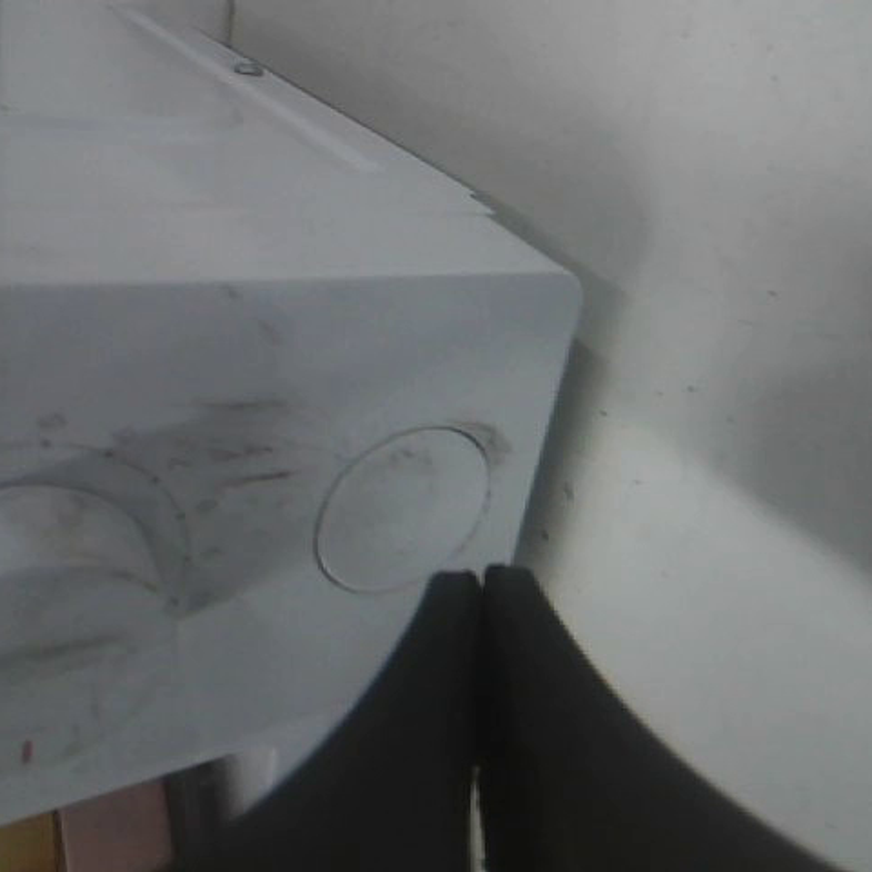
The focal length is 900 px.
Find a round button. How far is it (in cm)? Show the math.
Position in the image: (406, 507)
Endpoints: (349, 589), (455, 431)
Span in the image = sqrt((455 - 349)**2 + (589 - 431)**2) = 190 px
Actual span ~ 3.5 cm
Depth = focal length * actual span / span in the image = 900 * 3.5 / 190 = 16.6 cm
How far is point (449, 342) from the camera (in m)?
0.149
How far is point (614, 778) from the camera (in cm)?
7.2
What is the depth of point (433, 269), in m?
0.144
